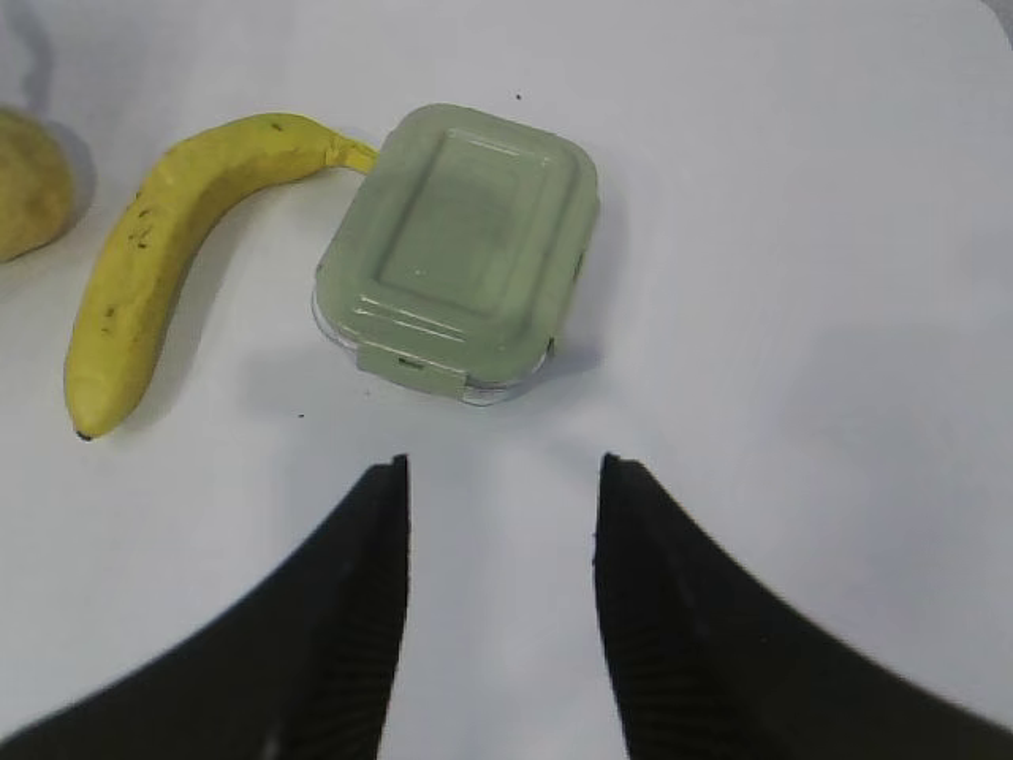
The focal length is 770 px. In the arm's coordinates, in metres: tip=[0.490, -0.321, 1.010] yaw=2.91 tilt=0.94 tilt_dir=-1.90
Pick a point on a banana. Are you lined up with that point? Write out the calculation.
Banana: pixel (241, 157)
Going straight down, the gripper lands at: (425, 675)
Gap right in the image ≈ -0.097 m
Gap up in the image ≈ 0.229 m
Image right, in the arm's axes = (cos(yaw), sin(yaw)) = (cos(2.91), sin(2.91)) = (-0.973, 0.230)
Image up, in the arm's axes = (-sin(yaw), cos(yaw)) = (-0.230, -0.973)
Move = gap right · image right + gap up · image up = -0.097 · (-0.973, 0.230) + 0.229 · (-0.230, -0.973) = (0.042, -0.245) m
New position = tip + move = (0.490, -0.321) + (0.042, -0.245) = (0.532, -0.566) m
Distance to move = √(0.042² + (-0.245)²) = 0.249 m
Lined up (within 0.02 m)? 0.249 ≥ 0.02, so no
